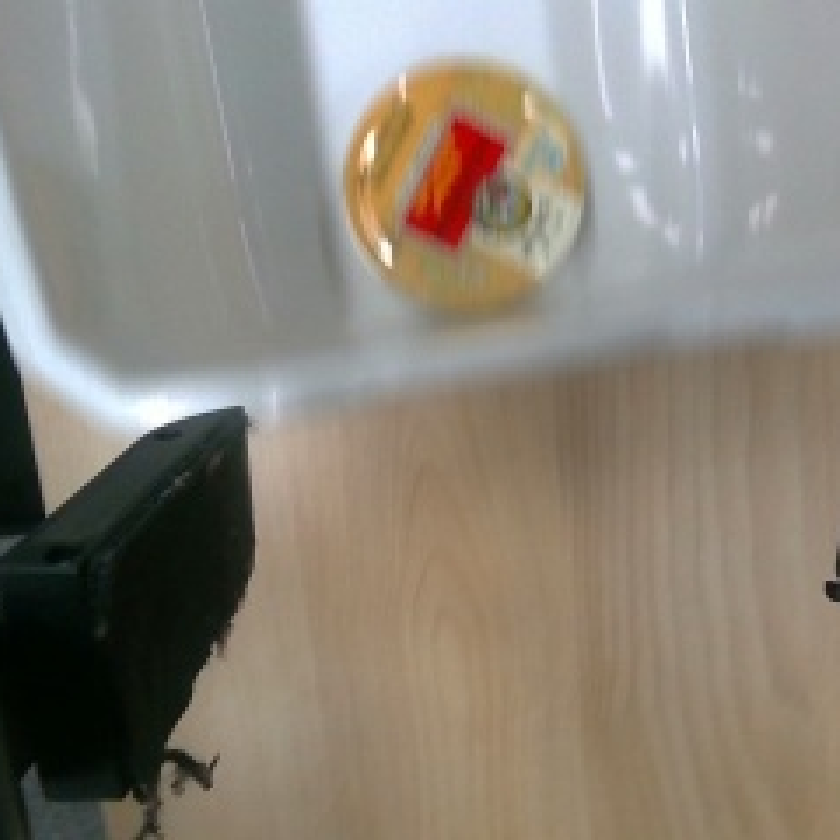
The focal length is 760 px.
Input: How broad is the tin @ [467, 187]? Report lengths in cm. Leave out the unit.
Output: 7.2
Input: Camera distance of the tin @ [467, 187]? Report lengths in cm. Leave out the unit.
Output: 22.6
